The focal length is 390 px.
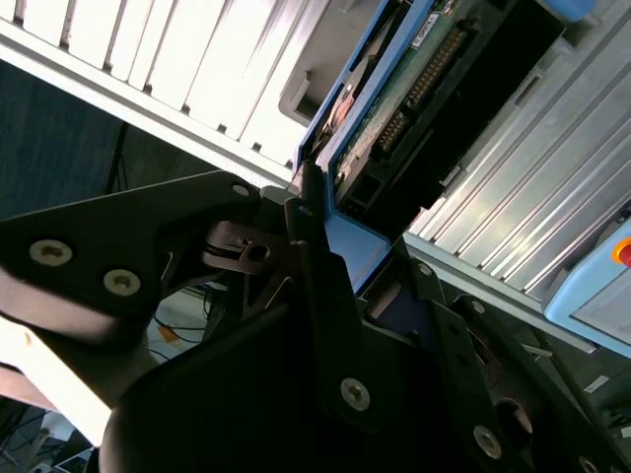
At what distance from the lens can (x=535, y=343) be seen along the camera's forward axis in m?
1.594

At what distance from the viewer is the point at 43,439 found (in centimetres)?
182.8

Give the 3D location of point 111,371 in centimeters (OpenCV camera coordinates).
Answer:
(-3.5, 2.4, 6.8)

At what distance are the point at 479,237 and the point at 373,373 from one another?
0.444 metres

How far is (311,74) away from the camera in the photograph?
1.211ft

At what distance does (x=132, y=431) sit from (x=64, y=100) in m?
1.388

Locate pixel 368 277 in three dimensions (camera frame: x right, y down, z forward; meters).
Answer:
(0.020, 0.016, 0.143)

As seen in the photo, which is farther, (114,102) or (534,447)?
(114,102)

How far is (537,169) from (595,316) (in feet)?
0.729

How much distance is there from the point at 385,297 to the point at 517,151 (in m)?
0.362

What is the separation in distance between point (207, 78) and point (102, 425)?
368 millimetres

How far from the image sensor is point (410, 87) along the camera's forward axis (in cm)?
12.2

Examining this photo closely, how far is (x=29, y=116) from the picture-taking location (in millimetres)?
1184

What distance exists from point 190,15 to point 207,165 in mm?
936

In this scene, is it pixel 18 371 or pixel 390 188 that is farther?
pixel 390 188

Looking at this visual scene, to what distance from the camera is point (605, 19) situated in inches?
13.81

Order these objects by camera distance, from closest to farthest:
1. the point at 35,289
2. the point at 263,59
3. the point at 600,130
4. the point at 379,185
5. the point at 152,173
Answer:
the point at 35,289, the point at 379,185, the point at 263,59, the point at 600,130, the point at 152,173

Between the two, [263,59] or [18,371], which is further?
[263,59]

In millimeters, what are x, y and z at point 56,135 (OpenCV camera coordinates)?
(-808, -307, 1212)

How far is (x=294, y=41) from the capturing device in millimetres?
361

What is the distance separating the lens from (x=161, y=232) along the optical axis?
8.6cm

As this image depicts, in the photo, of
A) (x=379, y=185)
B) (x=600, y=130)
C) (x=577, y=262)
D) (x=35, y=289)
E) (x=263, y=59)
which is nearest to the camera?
(x=35, y=289)

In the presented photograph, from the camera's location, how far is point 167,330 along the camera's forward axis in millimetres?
1465
